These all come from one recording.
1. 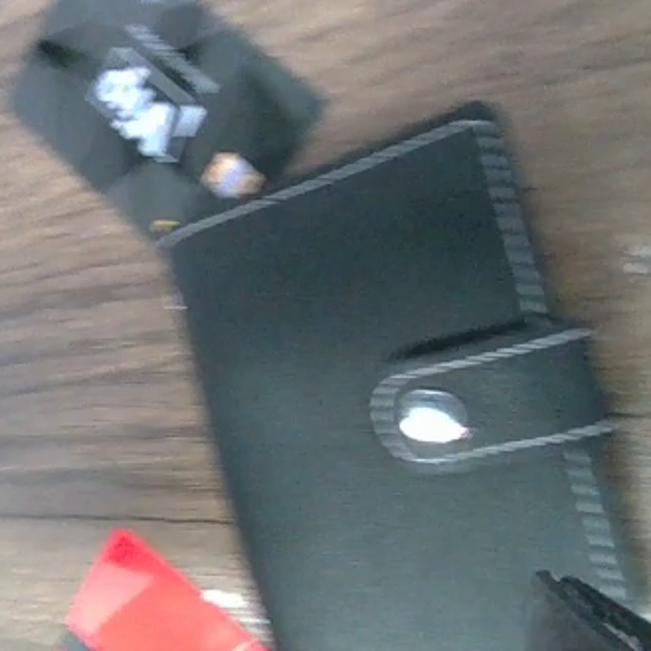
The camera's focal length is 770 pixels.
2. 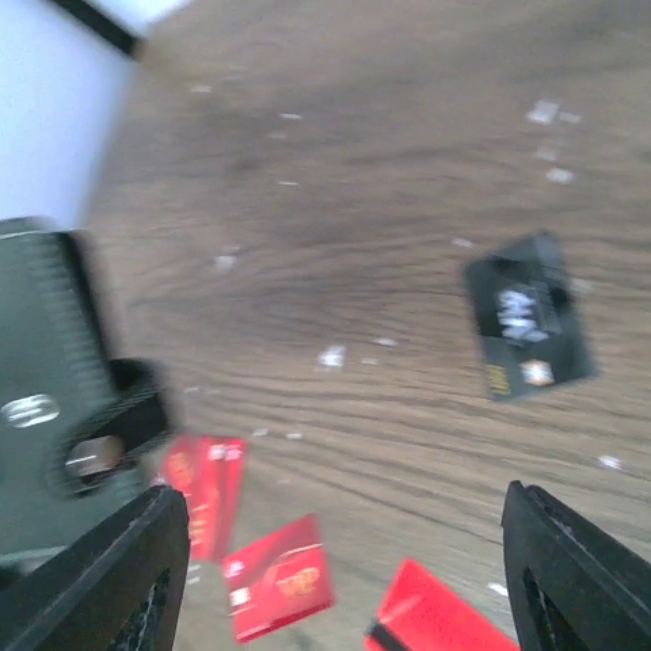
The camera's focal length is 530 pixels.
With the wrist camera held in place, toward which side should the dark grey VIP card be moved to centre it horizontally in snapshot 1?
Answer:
right
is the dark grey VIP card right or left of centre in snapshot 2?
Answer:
right
